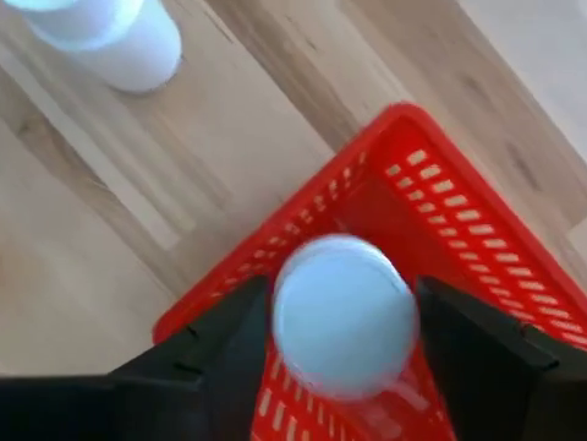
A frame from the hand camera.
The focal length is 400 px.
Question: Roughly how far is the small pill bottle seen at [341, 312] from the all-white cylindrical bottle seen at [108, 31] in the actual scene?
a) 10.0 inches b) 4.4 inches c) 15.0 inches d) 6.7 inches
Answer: b

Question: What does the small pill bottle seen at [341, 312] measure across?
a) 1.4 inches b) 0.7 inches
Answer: a

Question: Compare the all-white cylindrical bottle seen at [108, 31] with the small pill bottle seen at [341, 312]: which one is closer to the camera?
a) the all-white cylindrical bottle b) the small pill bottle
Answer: b

